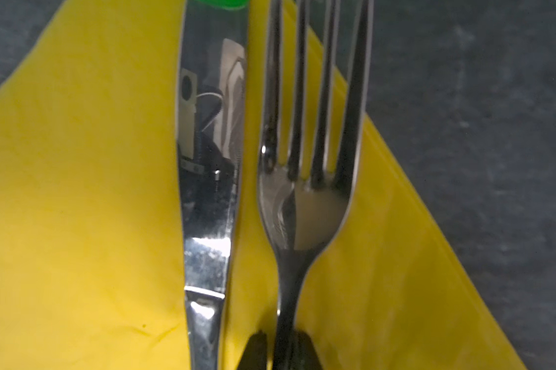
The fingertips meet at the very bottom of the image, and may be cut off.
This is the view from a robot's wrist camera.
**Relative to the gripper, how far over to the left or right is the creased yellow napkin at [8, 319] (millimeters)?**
left: 91 mm

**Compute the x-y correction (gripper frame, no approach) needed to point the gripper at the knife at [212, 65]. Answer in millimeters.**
left: 14 mm, up: 73 mm

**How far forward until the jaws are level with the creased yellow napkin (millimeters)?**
18 mm

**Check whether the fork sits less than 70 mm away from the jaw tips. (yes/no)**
yes

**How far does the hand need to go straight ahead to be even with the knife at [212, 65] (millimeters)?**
14 mm

